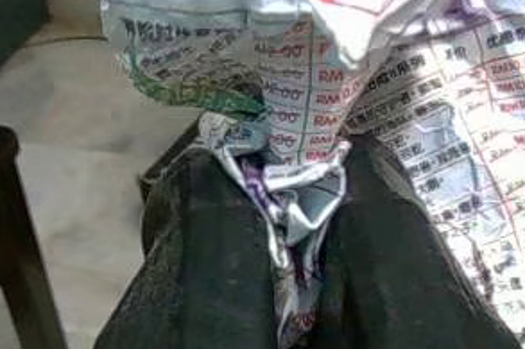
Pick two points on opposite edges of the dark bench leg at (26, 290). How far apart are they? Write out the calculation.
True span ≈ 4.7 cm
Opposite edges: (6, 296), (49, 284)
Apparent span = √((49 − 6)² + (296 − 284)²) = 45 px
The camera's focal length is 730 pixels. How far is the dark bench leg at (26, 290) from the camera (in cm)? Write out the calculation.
Depth = focal length × true span ÷ apparent span = 730 × 4.7 ÷ 45 = 76.2 cm
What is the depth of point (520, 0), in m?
0.104
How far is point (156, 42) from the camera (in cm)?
7.4
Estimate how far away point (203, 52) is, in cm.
7.4
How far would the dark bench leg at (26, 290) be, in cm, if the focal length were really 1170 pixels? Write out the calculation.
Depth = focal length × true span ÷ apparent span = 1170 × 4.7 ÷ 45 = 122.2 cm
